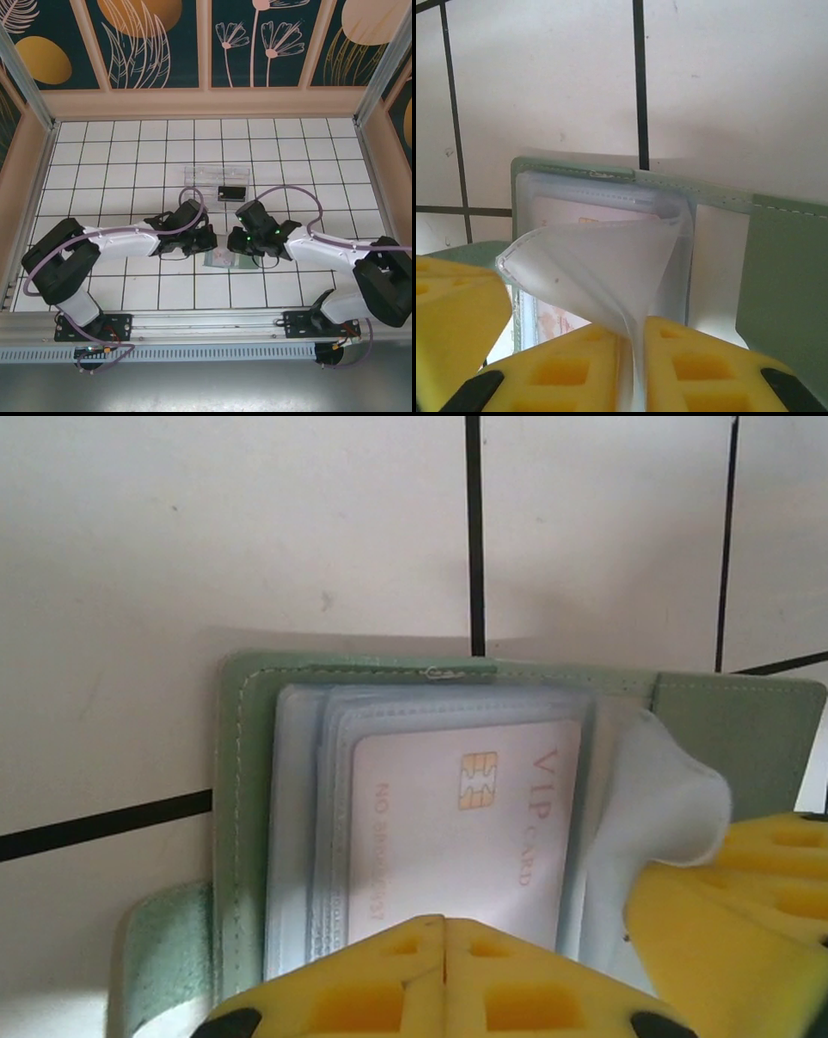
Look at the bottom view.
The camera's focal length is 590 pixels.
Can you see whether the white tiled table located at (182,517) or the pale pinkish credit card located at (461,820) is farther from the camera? The pale pinkish credit card.
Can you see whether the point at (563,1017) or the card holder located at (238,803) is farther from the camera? The card holder located at (238,803).
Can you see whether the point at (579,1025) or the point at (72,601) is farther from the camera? The point at (72,601).
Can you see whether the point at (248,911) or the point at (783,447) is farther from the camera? The point at (783,447).
